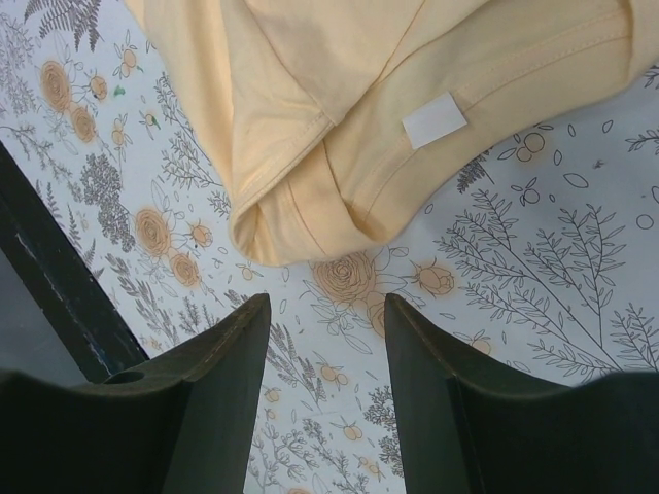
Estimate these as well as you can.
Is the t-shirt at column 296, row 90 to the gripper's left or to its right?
The side of the gripper that the t-shirt at column 296, row 90 is on is the left.
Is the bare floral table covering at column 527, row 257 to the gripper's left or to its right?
The side of the gripper that the bare floral table covering at column 527, row 257 is on is the right.
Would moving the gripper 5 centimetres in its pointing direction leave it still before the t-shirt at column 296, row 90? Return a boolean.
true
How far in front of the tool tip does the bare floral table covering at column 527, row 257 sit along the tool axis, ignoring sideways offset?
The along-axis distance from the fingertips to the bare floral table covering at column 527, row 257 works out to 4.3 centimetres.
